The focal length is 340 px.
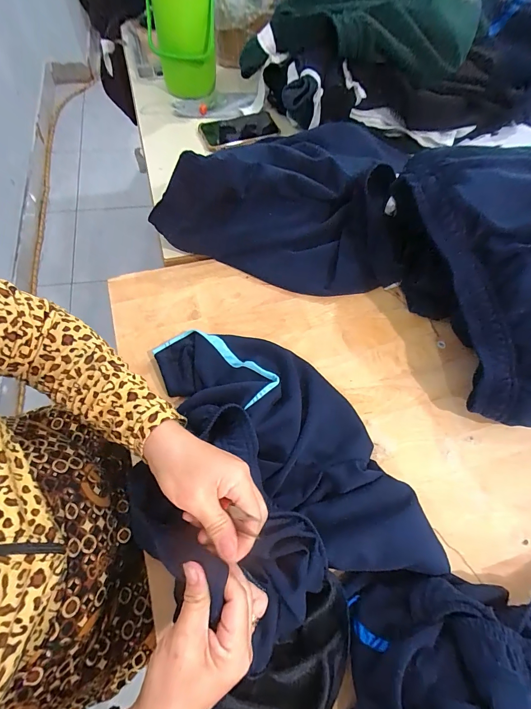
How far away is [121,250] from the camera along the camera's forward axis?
1.482 m

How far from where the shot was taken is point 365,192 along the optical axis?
53.3cm

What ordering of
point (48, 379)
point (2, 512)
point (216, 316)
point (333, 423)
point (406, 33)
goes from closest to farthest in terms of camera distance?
point (2, 512), point (48, 379), point (333, 423), point (216, 316), point (406, 33)

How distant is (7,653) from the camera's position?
211 millimetres

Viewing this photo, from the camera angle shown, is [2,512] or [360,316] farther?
[360,316]

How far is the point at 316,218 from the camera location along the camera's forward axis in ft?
1.733

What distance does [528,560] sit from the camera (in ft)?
1.270

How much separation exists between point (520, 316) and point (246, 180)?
370 mm

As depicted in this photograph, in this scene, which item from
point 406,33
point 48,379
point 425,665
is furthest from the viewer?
point 406,33

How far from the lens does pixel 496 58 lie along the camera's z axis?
0.713m

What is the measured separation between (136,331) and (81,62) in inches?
76.48

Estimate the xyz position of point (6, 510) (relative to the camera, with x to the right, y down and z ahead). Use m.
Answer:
(-0.182, 0.110, 0.231)

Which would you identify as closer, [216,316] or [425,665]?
[425,665]

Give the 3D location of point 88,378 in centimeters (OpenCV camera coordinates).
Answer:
(-16.8, 2.5, 32.1)

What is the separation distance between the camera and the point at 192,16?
604 mm

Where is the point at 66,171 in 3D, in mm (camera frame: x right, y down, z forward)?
(-897, -810, 1565)

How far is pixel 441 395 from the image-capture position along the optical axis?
0.469 m

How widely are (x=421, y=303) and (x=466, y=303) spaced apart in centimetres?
9.7

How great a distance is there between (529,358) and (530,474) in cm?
15.5

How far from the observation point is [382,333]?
0.509 meters

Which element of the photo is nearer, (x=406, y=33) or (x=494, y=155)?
(x=494, y=155)

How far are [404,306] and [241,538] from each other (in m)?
0.411

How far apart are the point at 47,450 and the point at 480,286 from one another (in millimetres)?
514
